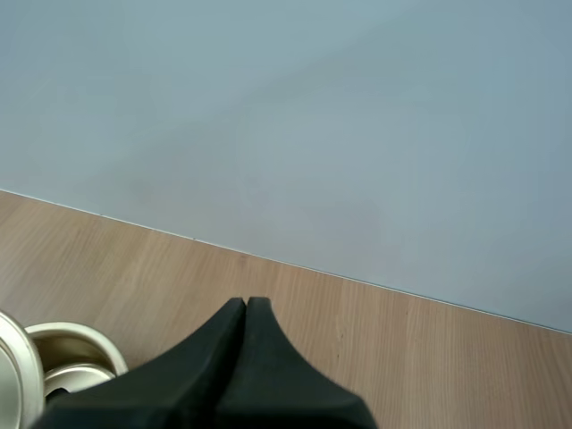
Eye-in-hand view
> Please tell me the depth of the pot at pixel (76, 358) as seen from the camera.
roughly 317 mm
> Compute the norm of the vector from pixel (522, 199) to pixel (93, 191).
roughly 461 mm
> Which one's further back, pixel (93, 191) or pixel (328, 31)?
pixel (93, 191)
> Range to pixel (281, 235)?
roughly 399 mm
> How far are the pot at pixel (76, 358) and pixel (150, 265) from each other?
roughly 143 mm
